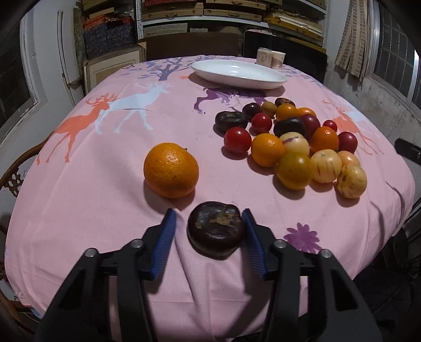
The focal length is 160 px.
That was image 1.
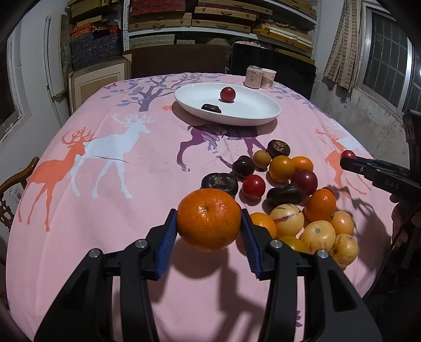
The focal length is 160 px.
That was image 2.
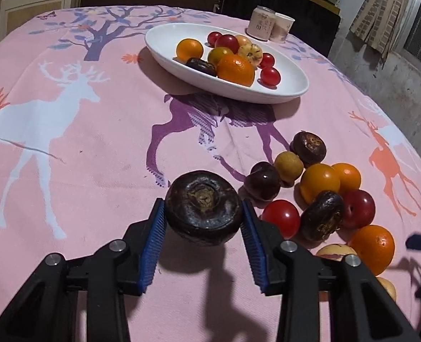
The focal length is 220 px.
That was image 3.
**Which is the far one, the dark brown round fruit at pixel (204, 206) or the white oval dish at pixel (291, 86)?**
the white oval dish

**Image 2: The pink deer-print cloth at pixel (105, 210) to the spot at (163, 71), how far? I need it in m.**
1.37 m

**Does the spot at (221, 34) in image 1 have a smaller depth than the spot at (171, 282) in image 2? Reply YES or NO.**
NO

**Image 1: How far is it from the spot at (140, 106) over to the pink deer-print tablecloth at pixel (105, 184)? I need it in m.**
0.17 m

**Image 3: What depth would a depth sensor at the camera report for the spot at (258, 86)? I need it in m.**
0.29 m

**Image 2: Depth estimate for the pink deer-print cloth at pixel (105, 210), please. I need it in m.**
0.16 m

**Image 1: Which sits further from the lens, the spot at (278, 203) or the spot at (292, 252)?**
the spot at (278, 203)

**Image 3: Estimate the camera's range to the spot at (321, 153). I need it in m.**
0.21 m

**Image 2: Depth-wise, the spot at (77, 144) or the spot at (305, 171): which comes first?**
the spot at (305, 171)

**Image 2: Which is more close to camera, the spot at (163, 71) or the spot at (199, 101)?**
the spot at (199, 101)

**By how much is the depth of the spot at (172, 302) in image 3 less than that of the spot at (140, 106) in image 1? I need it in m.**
0.14 m

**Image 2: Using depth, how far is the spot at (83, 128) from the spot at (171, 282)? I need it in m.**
0.35 m

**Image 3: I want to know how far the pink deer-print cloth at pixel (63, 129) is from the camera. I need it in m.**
0.16 m

